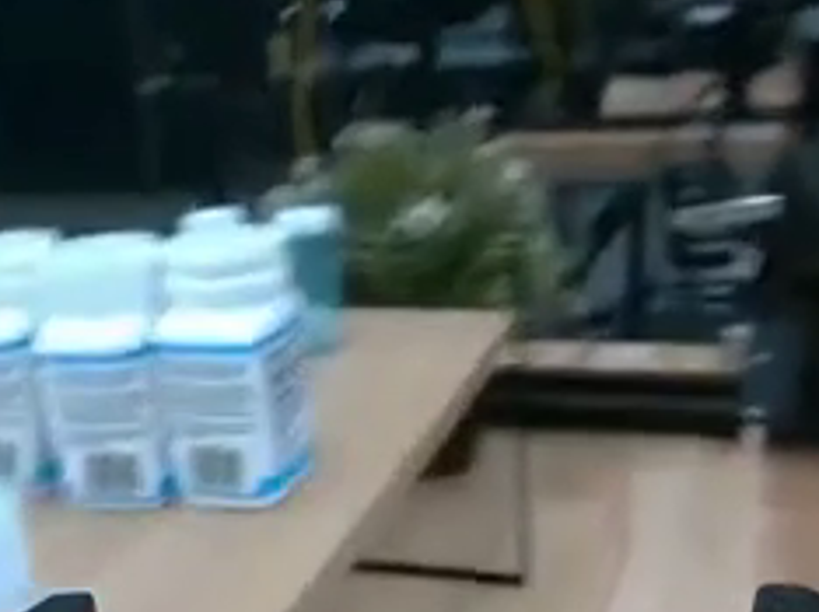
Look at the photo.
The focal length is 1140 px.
(1) What's the grasp width for the white bottle at column 225, row 340 in cm?
Solution: Approximately 4.7 cm.
(2) What's the range from the camera to the white bottle at column 225, row 340 in cm?
Solution: I'd estimate 34.2 cm.
(3) wondering how long the white bottle at column 225, row 340 is
Measure in cm.
Solution: It measures roughly 8.6 cm.
